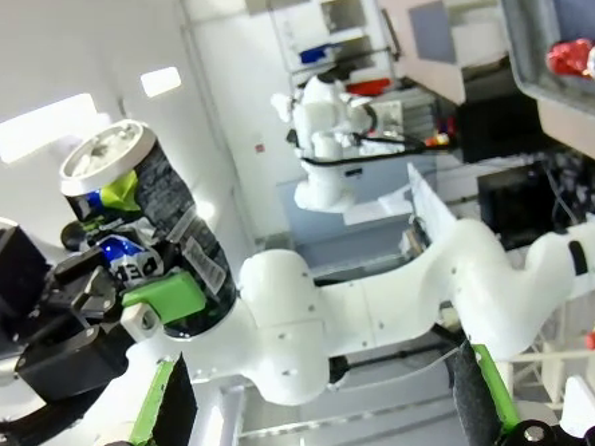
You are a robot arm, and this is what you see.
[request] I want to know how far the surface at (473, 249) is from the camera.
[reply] 2.4 feet
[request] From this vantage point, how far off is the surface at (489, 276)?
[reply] 2.3 feet
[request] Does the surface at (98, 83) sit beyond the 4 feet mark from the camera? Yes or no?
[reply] yes
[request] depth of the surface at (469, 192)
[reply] 10.1 feet
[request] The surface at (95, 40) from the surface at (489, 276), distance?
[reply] 10.7 feet
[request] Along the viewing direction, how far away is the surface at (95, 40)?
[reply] 10.2 feet
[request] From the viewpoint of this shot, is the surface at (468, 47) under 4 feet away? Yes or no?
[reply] no
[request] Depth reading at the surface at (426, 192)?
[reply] 8.2 feet
